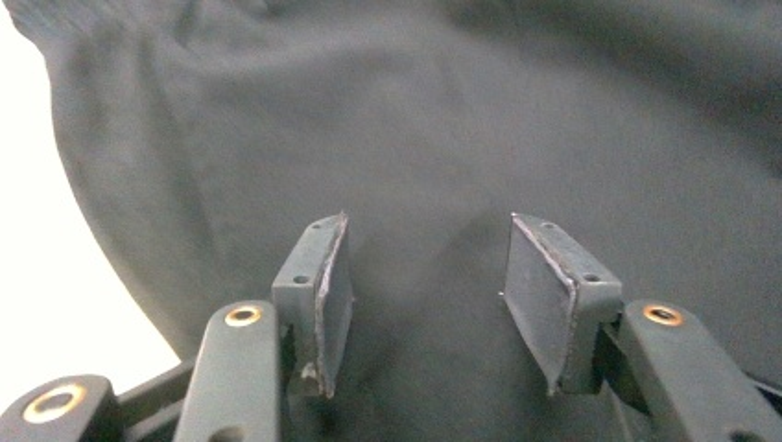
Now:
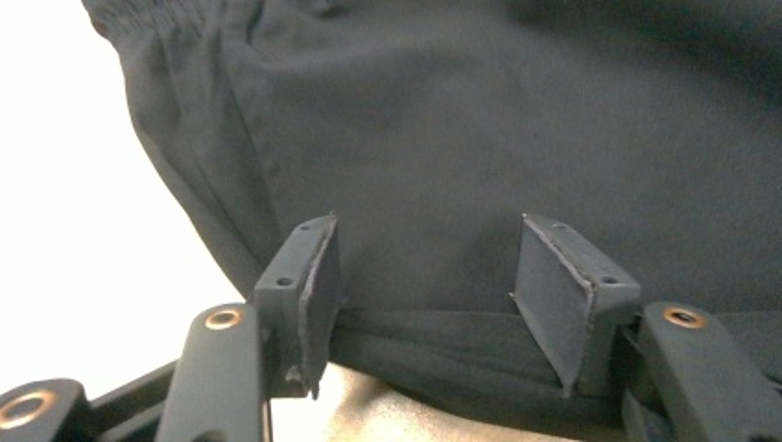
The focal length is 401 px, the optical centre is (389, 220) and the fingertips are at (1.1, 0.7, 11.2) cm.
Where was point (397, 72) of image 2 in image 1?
[335, 73]
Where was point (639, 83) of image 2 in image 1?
[566, 83]
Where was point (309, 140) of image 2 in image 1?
[245, 142]
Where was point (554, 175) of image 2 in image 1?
[495, 179]
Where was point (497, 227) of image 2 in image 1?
[456, 228]
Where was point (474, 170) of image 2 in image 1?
[420, 175]
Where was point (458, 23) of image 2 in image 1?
[394, 23]
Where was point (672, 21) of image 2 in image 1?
[593, 21]
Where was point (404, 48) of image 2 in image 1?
[342, 49]
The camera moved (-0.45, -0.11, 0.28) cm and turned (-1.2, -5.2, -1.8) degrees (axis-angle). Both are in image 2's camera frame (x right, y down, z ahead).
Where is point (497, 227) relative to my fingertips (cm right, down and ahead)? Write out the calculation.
Match in image 1: (456, 228)
Lens distortion: small
Without the rotation = (456, 228) rotated by (1.2, 5.2, 1.8) degrees = (494, 222)
Disparity in y = 222 − 227 = -5 px, too small to triangulate
Depth ≈ 11.1 cm
Right of the camera = (x − centre x) × depth ÷ focal length = (497 − 389) × 11.1 ÷ 401 = 3.0 cm
Down from the camera = (y − centre y) × depth ÷ focal length = (227 − 220) × 11.1 ÷ 401 = 0.2 cm
From the fingertips = (right, down, depth) − fingertips = (3.0, 0.2, 11.1) − (1.1, 0.7, 11.2) = (1.9, -0.5, -0.1) cm
Between the fingers? yes
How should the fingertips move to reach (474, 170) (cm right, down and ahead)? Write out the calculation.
Match in image 1: (420, 175)
Lens distortion: small, but there's too little parallax to triangulate reliably
Depth ≈ 12.2 cm
Right of the camera = (x − centre x) × depth ÷ focal length = (474 − 389) × 12.2 ÷ 401 = 2.6 cm
Down from the camera = (y − centre y) × depth ÷ focal length = (170 − 220) × 12.2 ÷ 401 = -1.5 cm
From the fingertips = (right, down, depth) − fingertips = (2.6, -1.5, 12.2) − (1.1, 0.7, 11.2) = (1.5, -2.2, 1.0) cm
Between the fingers? no
